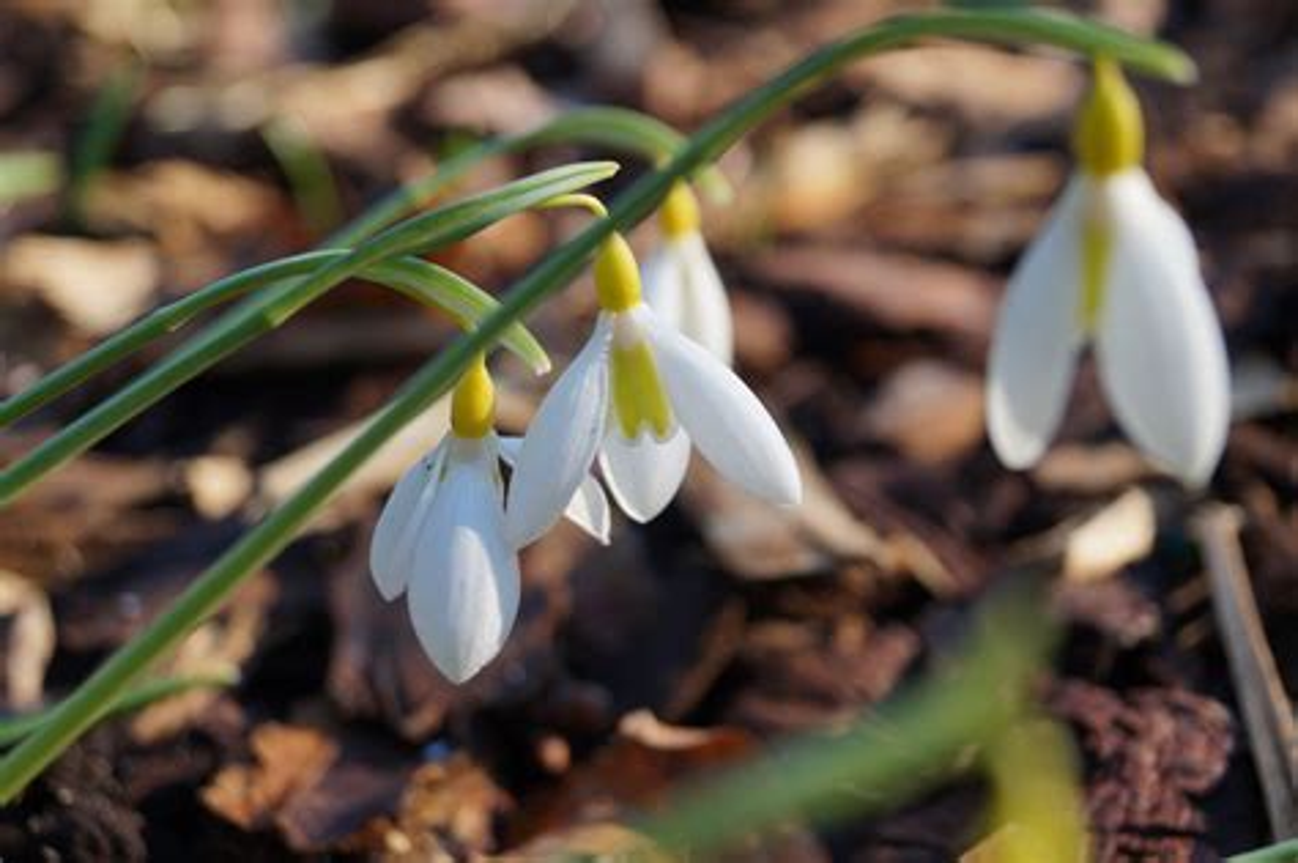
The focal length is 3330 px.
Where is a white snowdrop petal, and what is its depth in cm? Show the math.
Pixel: (1162, 338)
Edges: (1132, 171), (1189, 483)
Span in the image = √((1189 − 1132)² + (483 − 171)²) = 317 px
True span ≈ 2.1 cm
Distance from the camera = focal length × true span / span in the image = 3330 × 2.1 / 317 = 22.1 cm
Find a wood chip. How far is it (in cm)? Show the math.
Pixel: (888, 286)
Edges: (754, 258), (995, 310)
Span in the image = √((995 − 754)² + (310 − 258)²) = 247 px
True span ≈ 3.0 cm
Distance from the camera = focal length × true span / span in the image = 3330 × 3.0 / 247 = 40.4 cm
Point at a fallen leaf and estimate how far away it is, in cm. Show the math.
Pixel: (631, 773)
Edges: (513, 826), (740, 730)
Span in the image = √((740 − 513)² + (826 − 730)²) = 246 px
True span ≈ 2.2 cm
Distance from the camera = focal length × true span / span in the image = 3330 × 2.2 / 246 = 29.8 cm
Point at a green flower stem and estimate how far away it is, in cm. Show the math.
Pixel: (538, 138)
Edges: (327, 242), (661, 121)
Span in the image = √((661 − 327)² + (242 − 121)²) = 355 px
True span ≈ 3.0 cm
Distance from the camera = focal length × true span / span in the image = 3330 × 3.0 / 355 = 28.1 cm
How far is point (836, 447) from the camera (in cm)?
36.7
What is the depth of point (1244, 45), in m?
0.48
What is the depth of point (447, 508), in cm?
24.1
